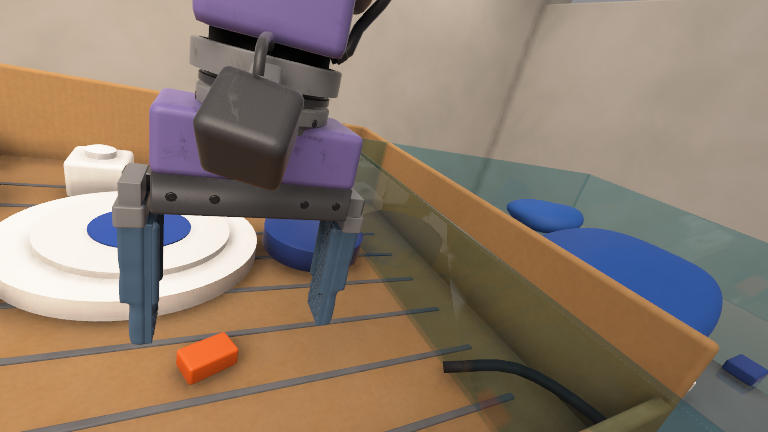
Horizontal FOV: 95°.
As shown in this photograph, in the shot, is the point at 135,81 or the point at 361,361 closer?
the point at 361,361

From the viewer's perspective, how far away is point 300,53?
154 millimetres

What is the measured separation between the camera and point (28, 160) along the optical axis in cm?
61.6

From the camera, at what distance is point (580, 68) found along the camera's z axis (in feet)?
6.112

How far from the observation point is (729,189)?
1.339 m

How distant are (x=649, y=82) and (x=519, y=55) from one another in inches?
30.86

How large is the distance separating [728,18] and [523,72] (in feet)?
3.120

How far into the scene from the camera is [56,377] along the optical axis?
0.948 feet

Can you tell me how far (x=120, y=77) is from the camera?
54.55 inches

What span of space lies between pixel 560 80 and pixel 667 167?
29.22 inches

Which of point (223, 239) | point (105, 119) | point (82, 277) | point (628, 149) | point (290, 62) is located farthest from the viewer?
point (628, 149)

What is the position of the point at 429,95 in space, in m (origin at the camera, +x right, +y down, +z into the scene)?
(0.259, -0.687, 2.015)

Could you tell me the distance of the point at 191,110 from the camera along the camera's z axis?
5.87 inches

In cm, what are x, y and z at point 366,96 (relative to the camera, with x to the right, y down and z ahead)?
(-9.2, -62.7, 185.5)

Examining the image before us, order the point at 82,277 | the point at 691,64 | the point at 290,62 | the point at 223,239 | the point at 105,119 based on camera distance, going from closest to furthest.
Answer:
the point at 290,62 → the point at 82,277 → the point at 223,239 → the point at 105,119 → the point at 691,64

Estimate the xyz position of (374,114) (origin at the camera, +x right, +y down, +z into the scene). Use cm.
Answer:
(-5.2, -55.1, 192.0)

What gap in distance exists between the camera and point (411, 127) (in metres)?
2.056

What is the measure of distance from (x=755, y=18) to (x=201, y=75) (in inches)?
76.71

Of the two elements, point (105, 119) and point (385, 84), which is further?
point (385, 84)

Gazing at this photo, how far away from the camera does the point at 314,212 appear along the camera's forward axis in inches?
7.58

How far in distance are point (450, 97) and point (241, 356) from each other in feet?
6.542

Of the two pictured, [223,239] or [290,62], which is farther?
[223,239]

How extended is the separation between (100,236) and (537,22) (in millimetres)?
2405
